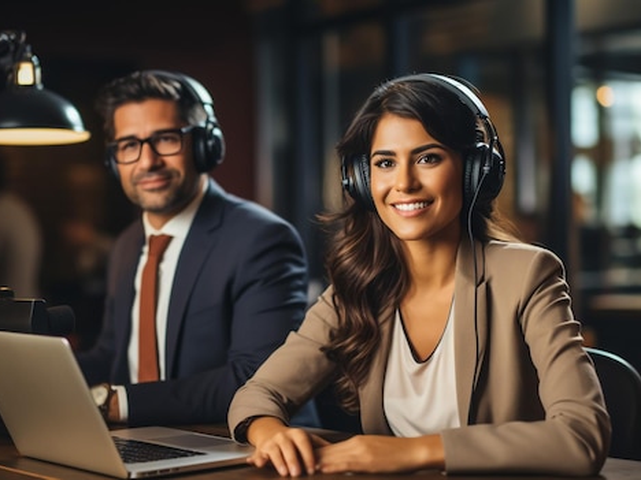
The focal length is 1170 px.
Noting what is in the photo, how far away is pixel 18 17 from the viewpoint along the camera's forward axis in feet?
23.2

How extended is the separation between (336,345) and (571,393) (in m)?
0.52

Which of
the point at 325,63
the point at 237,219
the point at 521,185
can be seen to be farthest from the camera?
the point at 521,185

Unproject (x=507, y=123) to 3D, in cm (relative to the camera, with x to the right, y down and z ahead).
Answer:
(153, -95, 957)

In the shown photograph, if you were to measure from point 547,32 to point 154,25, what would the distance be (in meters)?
3.13

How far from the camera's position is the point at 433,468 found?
1842mm

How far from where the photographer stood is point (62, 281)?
24.8ft

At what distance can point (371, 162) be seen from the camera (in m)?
2.26

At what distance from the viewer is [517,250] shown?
2.18 metres

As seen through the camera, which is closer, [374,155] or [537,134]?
[374,155]

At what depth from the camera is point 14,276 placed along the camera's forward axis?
6041 millimetres

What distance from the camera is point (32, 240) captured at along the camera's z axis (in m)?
6.06

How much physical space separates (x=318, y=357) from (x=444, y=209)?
1.29 feet

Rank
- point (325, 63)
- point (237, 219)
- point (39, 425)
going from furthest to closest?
point (325, 63) → point (237, 219) → point (39, 425)

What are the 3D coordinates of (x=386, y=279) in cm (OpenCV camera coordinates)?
(13, 8, 234)

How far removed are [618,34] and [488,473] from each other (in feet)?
25.2

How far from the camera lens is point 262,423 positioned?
83.4 inches

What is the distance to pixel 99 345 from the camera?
3176 mm

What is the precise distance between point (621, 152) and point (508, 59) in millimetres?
1254

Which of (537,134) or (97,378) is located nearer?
(97,378)

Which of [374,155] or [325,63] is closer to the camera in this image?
[374,155]

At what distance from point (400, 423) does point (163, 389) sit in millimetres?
564

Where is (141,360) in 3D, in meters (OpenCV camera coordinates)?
(-0.45, 0.30, 2.93)
